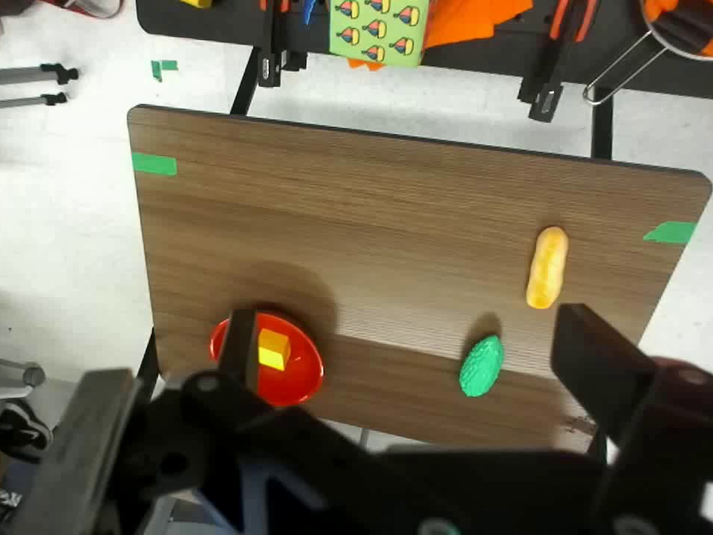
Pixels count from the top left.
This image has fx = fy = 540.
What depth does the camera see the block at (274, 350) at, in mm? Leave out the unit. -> 727
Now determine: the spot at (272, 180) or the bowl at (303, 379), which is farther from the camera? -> bowl at (303, 379)
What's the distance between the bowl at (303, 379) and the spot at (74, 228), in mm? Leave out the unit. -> 1216
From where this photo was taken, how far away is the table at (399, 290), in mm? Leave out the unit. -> 688
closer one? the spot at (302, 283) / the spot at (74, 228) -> spot at (302, 283)
